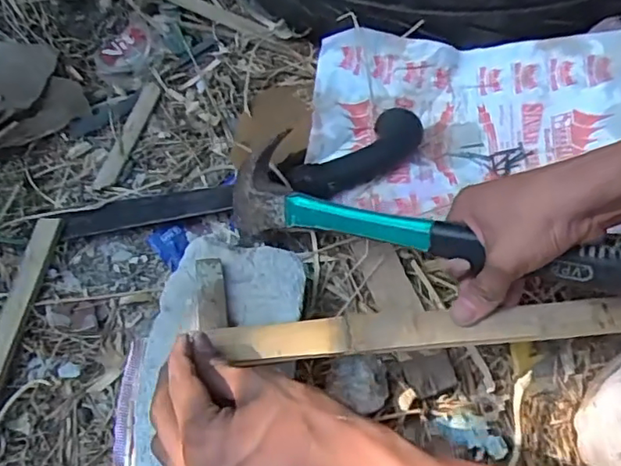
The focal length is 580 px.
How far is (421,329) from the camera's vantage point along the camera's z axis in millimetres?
395

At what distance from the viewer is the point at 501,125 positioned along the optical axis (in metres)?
0.555

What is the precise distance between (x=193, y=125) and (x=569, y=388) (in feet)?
1.390

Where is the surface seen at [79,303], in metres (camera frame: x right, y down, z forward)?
(-0.198, 0.060, 0.493)

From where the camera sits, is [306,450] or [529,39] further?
[529,39]

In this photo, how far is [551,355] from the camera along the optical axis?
1.452 feet

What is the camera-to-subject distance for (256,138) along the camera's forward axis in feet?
1.784

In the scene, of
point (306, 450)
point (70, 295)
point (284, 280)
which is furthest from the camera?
point (70, 295)

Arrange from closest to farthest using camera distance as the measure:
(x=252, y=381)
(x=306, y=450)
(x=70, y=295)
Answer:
(x=306, y=450), (x=252, y=381), (x=70, y=295)

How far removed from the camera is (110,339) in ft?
1.588

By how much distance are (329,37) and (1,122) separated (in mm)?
358

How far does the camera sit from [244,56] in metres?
0.653

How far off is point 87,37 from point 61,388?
0.448 m

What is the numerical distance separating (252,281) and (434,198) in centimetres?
18.0

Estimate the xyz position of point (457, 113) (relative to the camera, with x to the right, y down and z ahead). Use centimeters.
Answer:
(14.3, -11.6, 56.2)

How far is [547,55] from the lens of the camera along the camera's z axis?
552 mm

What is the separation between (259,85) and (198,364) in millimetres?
380

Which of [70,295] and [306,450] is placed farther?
[70,295]

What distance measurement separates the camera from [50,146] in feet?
1.972

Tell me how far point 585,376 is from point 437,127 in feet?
0.845

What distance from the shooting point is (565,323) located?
0.401 metres

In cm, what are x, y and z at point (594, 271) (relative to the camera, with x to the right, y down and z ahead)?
(18.4, 2.5, 37.4)

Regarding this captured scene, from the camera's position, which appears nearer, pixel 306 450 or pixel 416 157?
pixel 306 450
